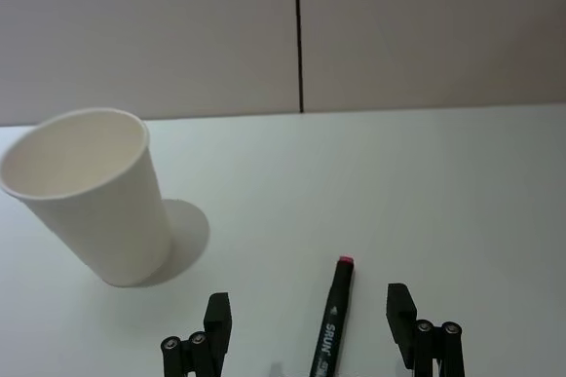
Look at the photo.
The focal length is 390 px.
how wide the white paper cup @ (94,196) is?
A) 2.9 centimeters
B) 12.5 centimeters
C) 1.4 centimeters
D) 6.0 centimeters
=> B
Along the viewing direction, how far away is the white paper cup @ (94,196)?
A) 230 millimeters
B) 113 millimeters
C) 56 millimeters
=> A
